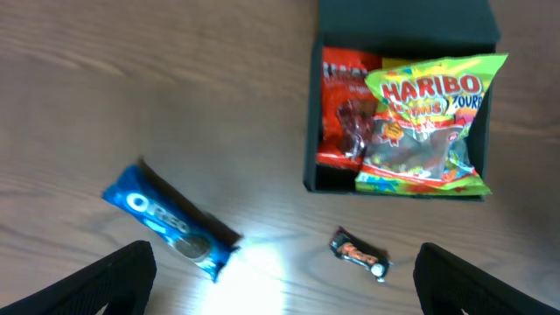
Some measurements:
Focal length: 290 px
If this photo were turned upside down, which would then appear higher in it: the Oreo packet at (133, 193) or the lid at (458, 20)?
The Oreo packet.
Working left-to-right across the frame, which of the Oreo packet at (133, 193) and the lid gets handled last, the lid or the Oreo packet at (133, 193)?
The lid.
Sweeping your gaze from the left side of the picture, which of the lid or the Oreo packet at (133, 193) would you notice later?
The lid.
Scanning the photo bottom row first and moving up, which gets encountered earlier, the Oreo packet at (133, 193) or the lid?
The Oreo packet.
